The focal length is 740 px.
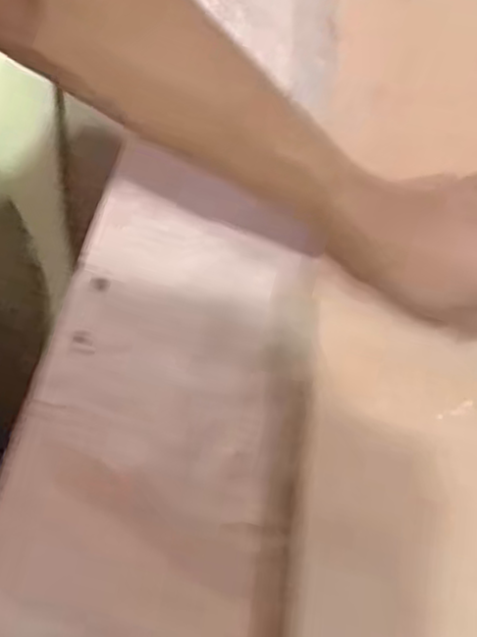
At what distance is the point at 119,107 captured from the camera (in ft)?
1.046

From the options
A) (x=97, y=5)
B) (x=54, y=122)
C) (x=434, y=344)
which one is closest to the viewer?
(x=97, y=5)

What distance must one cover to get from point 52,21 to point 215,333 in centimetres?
24.1

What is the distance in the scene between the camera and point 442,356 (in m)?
0.449

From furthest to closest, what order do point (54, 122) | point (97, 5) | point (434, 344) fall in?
point (54, 122)
point (434, 344)
point (97, 5)

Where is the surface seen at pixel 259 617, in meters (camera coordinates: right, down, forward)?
(0.009, 0.161, 0.469)

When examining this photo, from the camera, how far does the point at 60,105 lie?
0.681m

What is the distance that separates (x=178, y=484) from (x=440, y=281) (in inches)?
7.73

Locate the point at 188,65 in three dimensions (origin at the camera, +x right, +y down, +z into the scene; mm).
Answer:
(-22, -112, 312)

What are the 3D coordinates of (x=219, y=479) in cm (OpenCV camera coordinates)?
(-1.3, 9.0, 47.1)

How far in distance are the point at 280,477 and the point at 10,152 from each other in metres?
0.421

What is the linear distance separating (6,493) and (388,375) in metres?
0.236

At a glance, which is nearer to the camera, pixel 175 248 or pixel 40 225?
pixel 175 248

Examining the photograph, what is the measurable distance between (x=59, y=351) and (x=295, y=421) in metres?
0.148

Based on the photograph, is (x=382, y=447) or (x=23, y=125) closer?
(x=382, y=447)

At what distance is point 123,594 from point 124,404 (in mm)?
103

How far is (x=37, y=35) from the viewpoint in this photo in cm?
28.4

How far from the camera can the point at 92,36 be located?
11.14 inches

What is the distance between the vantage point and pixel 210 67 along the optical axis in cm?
31.8

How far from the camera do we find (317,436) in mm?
464

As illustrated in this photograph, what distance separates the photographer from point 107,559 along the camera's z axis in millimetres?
470

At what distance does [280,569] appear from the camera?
46.9 centimetres

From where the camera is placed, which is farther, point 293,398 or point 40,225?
point 40,225
